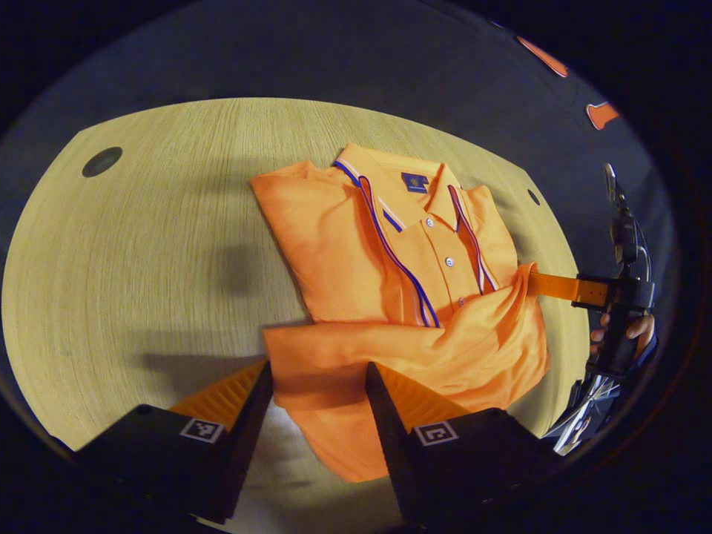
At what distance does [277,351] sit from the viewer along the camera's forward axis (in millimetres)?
139

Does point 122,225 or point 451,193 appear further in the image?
point 451,193

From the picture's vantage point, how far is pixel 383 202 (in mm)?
222

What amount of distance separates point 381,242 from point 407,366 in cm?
11.5

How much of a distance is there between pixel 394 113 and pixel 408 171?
0.192m

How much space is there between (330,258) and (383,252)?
0.151ft

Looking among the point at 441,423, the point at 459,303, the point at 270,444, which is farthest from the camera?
the point at 459,303

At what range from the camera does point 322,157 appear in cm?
23.1

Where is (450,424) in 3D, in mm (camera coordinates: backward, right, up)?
(-69, 41, -69)

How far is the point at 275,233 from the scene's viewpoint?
0.174 meters

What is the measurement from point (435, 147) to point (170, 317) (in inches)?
17.53

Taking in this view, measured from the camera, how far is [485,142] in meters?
0.445

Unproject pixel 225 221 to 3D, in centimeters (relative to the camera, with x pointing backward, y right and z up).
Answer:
(-16.4, -10.2, 4.2)

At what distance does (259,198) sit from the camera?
7.02 inches

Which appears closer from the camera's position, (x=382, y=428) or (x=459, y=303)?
(x=382, y=428)

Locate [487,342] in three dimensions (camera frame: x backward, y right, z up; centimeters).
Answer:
(-20.8, 14.0, -8.6)

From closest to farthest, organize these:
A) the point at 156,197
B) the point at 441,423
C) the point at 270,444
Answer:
1. the point at 441,423
2. the point at 270,444
3. the point at 156,197

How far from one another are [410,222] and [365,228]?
0.185 ft

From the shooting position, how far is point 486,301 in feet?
0.710

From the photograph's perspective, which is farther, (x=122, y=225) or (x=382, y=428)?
(x=122, y=225)

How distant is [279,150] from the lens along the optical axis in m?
0.214

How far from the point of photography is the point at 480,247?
0.255 meters

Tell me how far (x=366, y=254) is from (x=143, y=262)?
181 millimetres
